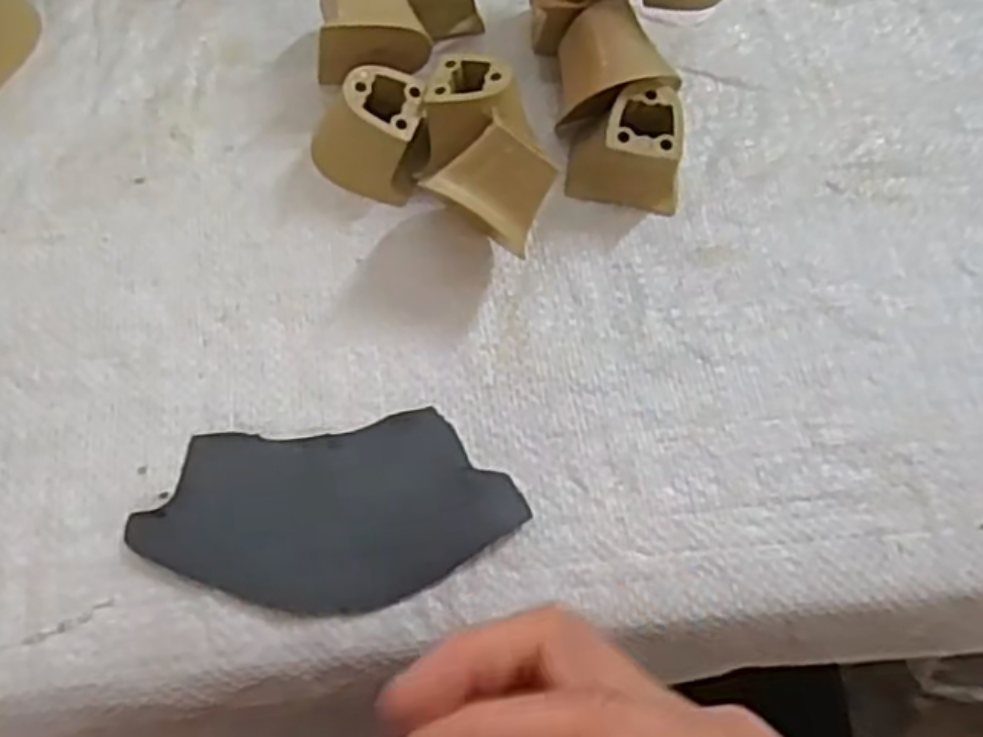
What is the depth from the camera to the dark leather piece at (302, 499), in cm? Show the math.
Edge pixels: (124, 541), (525, 496)
Physical span across the view ≈ 13.5 cm
Span in pixels = √((525 − 124)² + (541 − 496)²) = 404 px
Focal length ≈ 920 px
Distance = focal length × physical span ÷ span in pixels = 920 × 13.5 ÷ 404 = 30.7 cm
